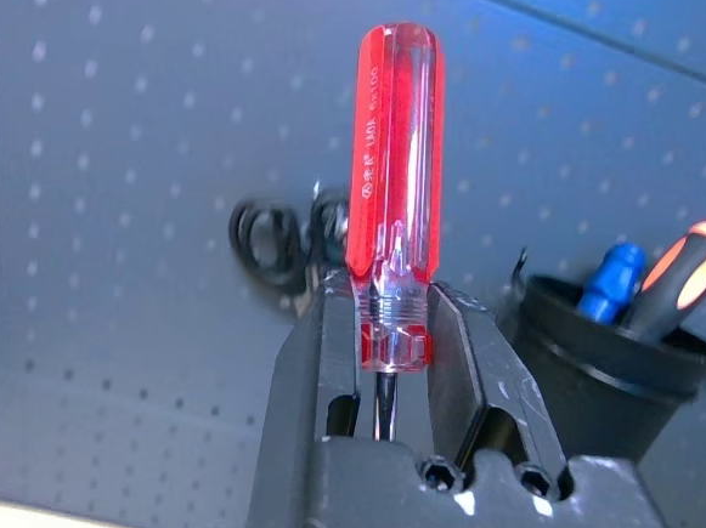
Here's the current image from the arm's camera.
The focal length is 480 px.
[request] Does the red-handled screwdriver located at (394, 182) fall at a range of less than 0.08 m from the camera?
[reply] No.
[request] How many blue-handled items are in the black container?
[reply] Just one.
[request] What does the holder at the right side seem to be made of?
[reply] It seems to be made of black plastic.
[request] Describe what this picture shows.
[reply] A gripper holds a screwdriver with a clear and red handle in front of a grey perforated panel, with a dark coiled cable behind it and a black container of tools to the right.
